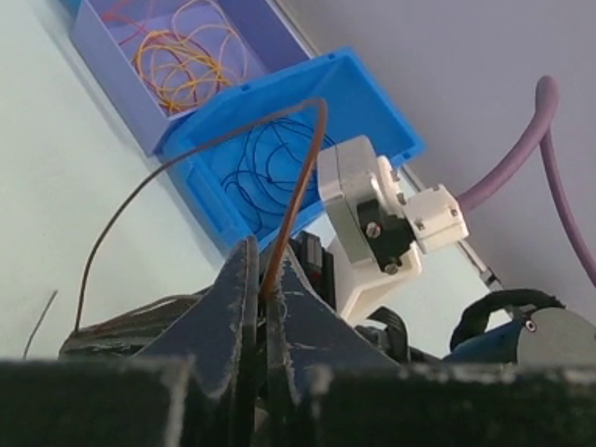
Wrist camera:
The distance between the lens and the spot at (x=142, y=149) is 25.1 in.
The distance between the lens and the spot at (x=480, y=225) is 34.4 in.
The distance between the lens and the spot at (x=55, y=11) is 25.9 in.
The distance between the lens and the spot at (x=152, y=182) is 24.8 in.
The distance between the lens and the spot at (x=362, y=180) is 9.4 in.
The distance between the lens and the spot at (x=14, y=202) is 21.6 in.
